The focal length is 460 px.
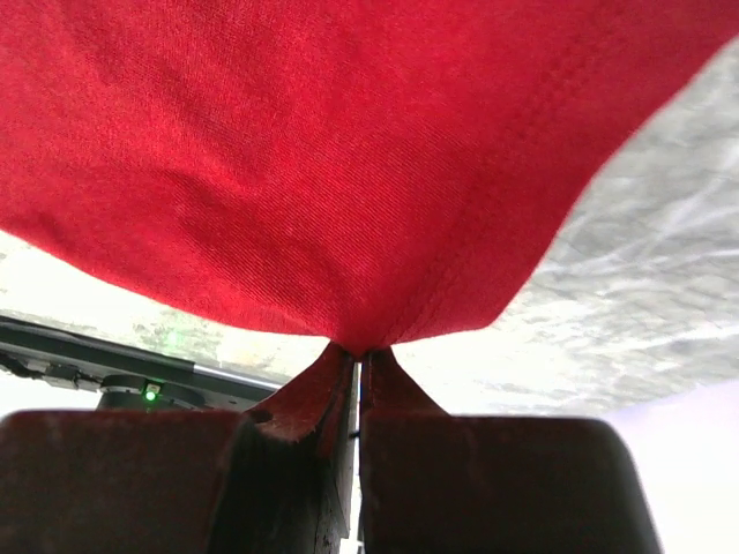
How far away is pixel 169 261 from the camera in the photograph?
0.455 feet

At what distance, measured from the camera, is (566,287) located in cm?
15.6

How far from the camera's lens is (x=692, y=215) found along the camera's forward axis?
0.390ft

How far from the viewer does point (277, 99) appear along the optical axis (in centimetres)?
9.8

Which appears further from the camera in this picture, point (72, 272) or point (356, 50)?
point (72, 272)

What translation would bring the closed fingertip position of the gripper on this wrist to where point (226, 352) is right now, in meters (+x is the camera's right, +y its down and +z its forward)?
(-0.081, 0.026, 0.108)

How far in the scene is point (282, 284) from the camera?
5.16 inches

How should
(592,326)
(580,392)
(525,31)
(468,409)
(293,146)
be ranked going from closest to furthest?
(525,31) < (293,146) < (592,326) < (580,392) < (468,409)

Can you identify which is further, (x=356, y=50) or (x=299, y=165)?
(x=299, y=165)

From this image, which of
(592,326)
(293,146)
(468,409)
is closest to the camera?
(293,146)

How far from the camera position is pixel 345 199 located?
0.113 m

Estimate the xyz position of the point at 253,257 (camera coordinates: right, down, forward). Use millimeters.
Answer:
(-35, -5, 128)

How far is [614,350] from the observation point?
0.632 feet

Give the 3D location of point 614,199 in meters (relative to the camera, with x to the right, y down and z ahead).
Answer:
(0.061, -0.020, 0.117)

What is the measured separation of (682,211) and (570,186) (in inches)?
1.33

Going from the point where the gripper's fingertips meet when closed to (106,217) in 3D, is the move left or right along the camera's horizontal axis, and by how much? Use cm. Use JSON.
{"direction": "left", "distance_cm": 7.3}

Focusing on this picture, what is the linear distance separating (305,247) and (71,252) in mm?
77

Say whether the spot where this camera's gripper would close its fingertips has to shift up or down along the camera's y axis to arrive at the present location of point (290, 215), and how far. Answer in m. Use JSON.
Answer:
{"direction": "up", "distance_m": 0.034}

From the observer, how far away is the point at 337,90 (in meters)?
0.094

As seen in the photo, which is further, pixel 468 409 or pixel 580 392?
pixel 468 409

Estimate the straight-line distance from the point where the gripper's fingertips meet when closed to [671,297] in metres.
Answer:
0.106

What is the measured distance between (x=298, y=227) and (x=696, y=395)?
8.69 inches

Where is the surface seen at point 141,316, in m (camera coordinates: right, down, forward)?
(-0.119, 0.021, 0.226)

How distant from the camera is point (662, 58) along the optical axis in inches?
3.28

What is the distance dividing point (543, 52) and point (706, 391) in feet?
0.692

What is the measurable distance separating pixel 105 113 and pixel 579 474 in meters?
0.119
